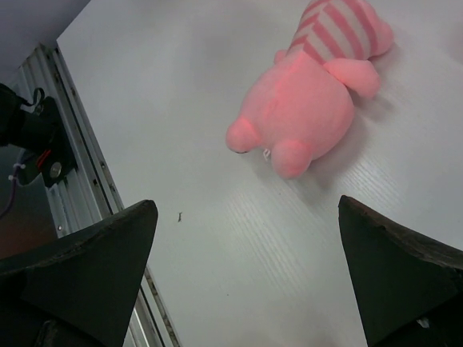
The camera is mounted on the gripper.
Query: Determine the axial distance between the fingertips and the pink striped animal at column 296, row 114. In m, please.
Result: Roughly 0.138 m
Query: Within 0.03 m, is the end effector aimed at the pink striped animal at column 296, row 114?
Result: No
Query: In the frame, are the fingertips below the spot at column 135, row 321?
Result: No
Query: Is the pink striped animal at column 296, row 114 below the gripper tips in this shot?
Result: No
